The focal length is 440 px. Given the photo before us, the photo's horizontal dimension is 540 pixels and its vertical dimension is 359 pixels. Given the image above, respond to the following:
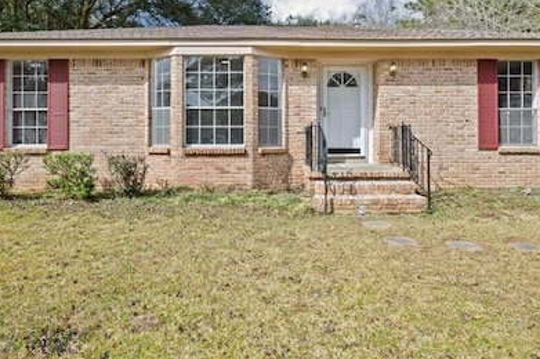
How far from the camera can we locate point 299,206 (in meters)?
7.49

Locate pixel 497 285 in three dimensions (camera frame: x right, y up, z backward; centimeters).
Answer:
(208, -95, -411)

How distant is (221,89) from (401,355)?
22.3 feet

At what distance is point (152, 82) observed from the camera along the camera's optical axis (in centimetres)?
900

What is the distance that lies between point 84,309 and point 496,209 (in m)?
6.51

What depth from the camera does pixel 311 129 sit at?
8.50m

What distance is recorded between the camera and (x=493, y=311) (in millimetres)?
3552

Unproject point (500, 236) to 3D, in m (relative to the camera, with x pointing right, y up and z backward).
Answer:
(2.98, -0.73, -5.77)

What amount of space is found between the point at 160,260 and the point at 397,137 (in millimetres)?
5981

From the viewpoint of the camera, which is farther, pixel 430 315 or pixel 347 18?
pixel 347 18

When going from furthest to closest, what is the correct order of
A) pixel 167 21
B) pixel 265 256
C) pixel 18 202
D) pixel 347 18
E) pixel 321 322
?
pixel 347 18, pixel 167 21, pixel 18 202, pixel 265 256, pixel 321 322

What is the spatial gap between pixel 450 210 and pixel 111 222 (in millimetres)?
5378

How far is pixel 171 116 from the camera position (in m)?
8.69

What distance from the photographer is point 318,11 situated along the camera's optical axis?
29.8 metres

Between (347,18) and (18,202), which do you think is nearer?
(18,202)

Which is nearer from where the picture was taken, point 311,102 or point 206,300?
point 206,300

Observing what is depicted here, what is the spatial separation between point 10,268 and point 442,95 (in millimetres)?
8224

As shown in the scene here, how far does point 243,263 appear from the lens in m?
4.73

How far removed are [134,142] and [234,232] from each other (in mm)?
4185

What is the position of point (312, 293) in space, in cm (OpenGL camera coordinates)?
(37, -98, -392)

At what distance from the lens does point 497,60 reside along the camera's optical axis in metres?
9.03

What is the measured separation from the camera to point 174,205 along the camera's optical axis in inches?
304

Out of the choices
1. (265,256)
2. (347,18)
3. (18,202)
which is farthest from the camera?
(347,18)
